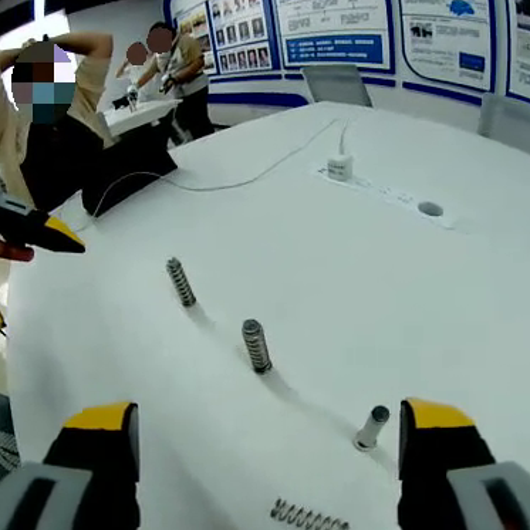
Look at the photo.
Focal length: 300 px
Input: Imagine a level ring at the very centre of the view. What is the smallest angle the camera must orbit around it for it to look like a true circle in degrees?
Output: 50
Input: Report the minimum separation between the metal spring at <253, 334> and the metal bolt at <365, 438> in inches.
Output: 3
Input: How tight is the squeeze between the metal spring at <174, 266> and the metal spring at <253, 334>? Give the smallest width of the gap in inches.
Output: 4
